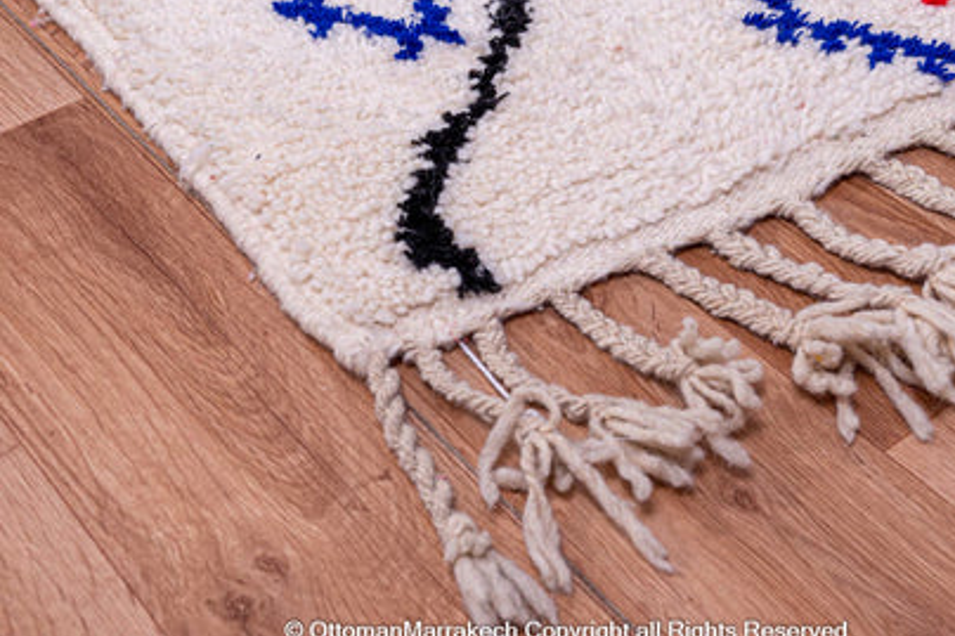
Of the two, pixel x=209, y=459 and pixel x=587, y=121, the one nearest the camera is pixel x=209, y=459.
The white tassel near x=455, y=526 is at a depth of 0.83 m.
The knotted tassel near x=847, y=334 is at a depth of 0.89 m.
